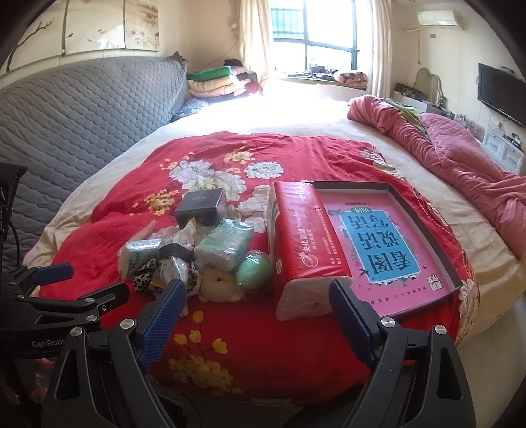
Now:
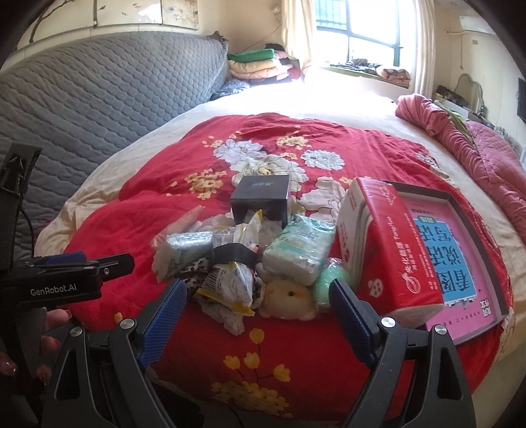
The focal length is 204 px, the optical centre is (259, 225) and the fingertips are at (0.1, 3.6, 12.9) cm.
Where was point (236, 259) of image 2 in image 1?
[173, 254]
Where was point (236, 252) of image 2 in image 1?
[174, 250]
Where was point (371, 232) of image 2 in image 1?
[277, 224]
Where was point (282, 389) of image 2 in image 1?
[224, 362]
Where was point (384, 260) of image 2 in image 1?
[284, 244]
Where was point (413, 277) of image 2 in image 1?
[311, 254]
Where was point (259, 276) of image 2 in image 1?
[197, 269]
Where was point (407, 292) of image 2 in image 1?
[302, 267]
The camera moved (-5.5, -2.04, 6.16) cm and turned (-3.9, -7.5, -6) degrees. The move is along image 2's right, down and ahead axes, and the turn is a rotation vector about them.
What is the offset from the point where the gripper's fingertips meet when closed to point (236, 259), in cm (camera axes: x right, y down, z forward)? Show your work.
In image 1: (173, 254)
Lens distortion: too large to triangulate
Depth by eye ~ 18.0 cm
Right of the camera = (x - centre x) * depth / focal length = (236 - 259) * 18.0 / 204 = -2.0 cm
Down from the camera = (y - centre y) * depth / focal length = (259 - 225) * 18.0 / 204 = 3.0 cm
From the fingertips = (right, down, depth) - fingertips = (-2.0, 3.0, 18.0) - (0.1, 3.6, 12.9) = (-2.1, -0.6, 5.1) cm
Would the fingertips close on that exact spot? no
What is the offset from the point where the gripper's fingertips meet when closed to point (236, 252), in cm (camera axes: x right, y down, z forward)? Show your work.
In image 1: (174, 250)
Lens distortion: too large to triangulate
Depth by eye ~ 18.4 cm
Right of the camera = (x - centre x) * depth / focal length = (236 - 259) * 18.4 / 204 = -2.1 cm
Down from the camera = (y - centre y) * depth / focal length = (252 - 225) * 18.4 / 204 = 2.4 cm
From the fingertips = (right, down, depth) - fingertips = (-2.1, 2.4, 18.4) - (0.1, 3.6, 12.9) = (-2.2, -1.2, 5.5) cm
Would the fingertips close on that exact spot? no
